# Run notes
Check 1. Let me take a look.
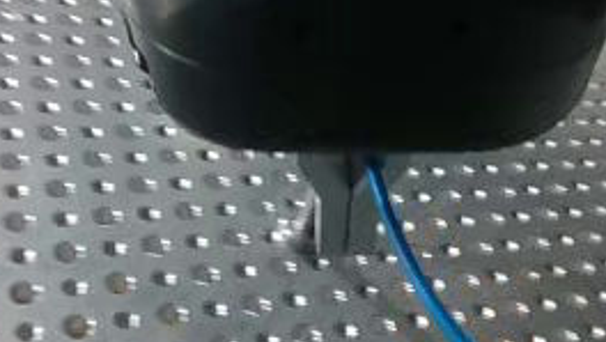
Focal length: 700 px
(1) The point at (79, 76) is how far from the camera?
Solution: 11.4 inches
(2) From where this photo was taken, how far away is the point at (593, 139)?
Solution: 13.9 inches
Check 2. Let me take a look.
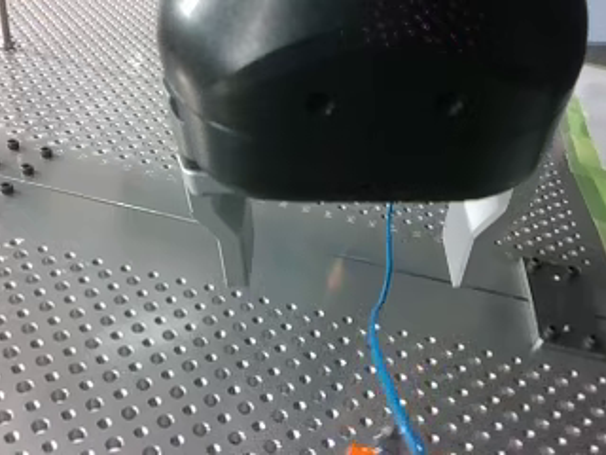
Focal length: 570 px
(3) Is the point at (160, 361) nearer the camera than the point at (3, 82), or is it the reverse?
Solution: The point at (160, 361)
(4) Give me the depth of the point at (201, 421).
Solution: 12.5 inches
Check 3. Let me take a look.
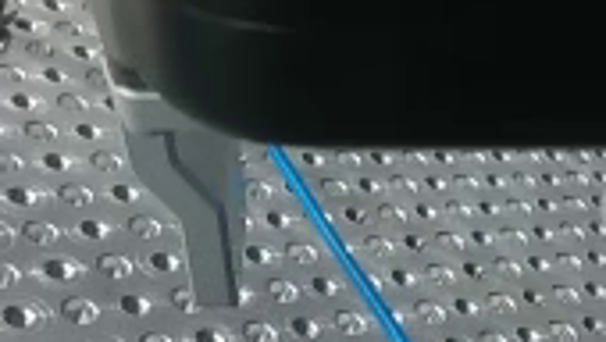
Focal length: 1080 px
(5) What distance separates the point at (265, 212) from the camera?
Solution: 12.3 inches
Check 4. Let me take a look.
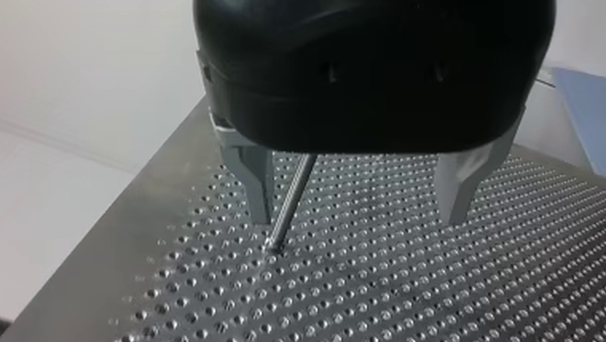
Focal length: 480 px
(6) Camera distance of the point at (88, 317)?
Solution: 11.7 inches
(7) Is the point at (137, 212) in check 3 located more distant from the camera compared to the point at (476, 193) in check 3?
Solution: No
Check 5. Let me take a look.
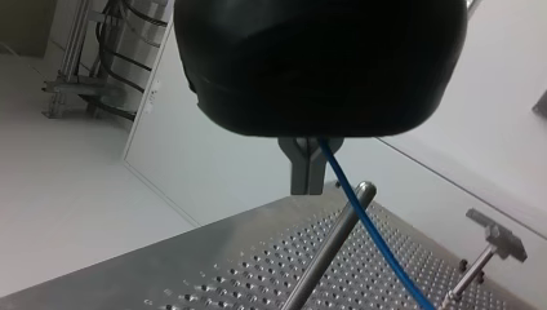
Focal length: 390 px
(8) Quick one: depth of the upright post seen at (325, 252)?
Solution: 9.9 inches
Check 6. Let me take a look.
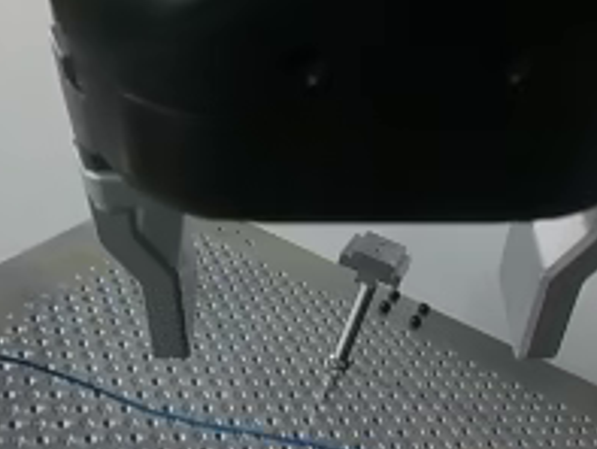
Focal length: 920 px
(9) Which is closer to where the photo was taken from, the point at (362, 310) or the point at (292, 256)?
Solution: The point at (362, 310)
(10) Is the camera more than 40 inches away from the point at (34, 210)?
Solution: Yes
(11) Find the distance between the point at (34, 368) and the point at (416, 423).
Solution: 10.7 inches
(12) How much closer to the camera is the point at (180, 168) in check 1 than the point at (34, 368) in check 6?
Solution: 12.6 inches
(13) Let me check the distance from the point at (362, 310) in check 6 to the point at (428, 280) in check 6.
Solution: 25.6 inches
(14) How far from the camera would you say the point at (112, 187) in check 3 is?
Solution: 11.7 inches
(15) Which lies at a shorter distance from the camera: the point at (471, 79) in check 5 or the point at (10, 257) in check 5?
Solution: The point at (10, 257) in check 5
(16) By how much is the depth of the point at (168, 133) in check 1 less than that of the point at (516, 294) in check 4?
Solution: 7.1 inches
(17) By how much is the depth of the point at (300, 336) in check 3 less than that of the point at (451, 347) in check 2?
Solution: 4.7 inches
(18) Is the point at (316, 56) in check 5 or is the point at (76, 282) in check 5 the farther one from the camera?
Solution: The point at (76, 282) in check 5
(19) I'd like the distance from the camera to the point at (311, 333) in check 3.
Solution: 11.0 inches
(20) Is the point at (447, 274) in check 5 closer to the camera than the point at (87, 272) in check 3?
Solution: No
